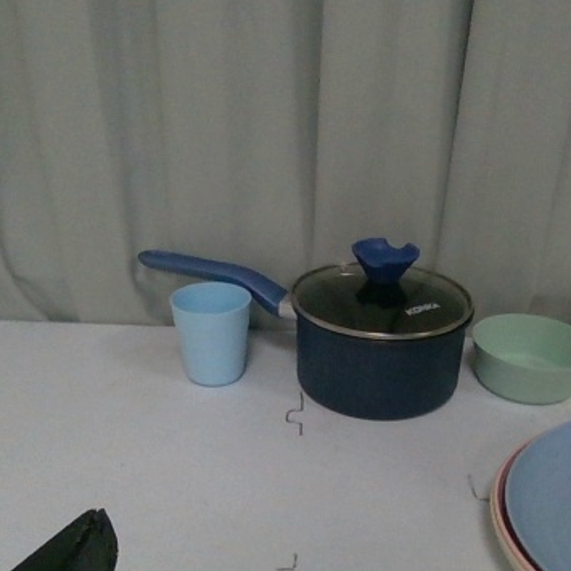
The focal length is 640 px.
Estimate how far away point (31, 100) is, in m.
0.580
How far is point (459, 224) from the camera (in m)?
0.635
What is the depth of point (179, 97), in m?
0.570
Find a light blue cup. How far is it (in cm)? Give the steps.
Location: (209, 311)
Edges: (210, 282), (210, 385)
Span in pixels = 385 − 282 = 103 px
Physical span ≈ 10.3 cm
Depth = focal length × physical span / span in pixels = 640 × 10.3 / 103 = 64.0 cm
